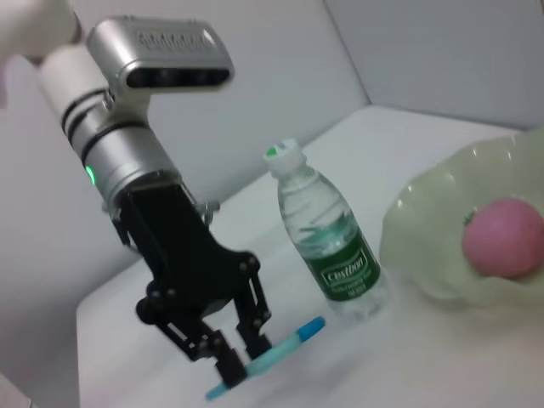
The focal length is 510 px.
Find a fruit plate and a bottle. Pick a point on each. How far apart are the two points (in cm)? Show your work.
Fruit plate: at (425, 246), depth ~ 48.8 cm
Bottle: at (328, 242), depth ~ 43.5 cm
Difference in the image plane ~ 9.7 cm
Depth difference = 48.8 - 43.5 = 5.3 cm
Distance = sqrt(difference in the image plane**2 + depth difference**2) = sqrt(9.7**2 + 5.3**2) = 11.1 cm
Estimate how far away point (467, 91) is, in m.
0.665
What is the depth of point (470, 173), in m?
0.518
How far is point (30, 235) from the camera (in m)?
0.782
